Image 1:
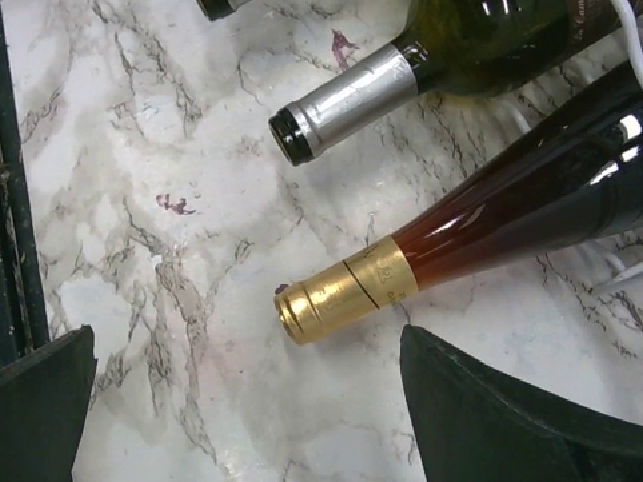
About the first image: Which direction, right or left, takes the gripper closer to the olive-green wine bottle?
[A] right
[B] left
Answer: [A]
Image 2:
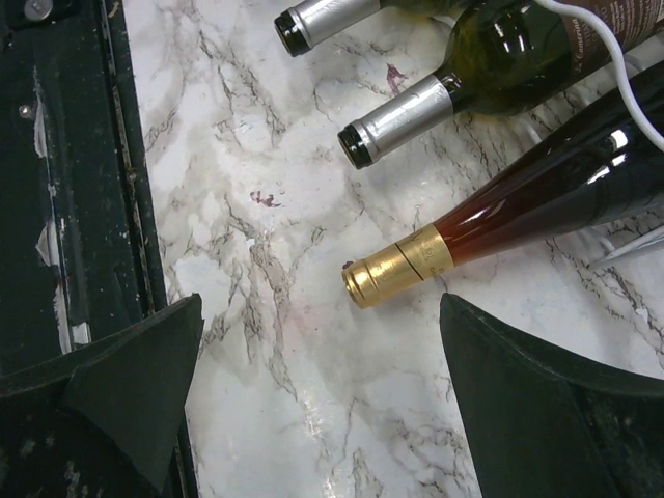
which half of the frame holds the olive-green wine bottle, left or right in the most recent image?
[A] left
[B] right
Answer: [B]
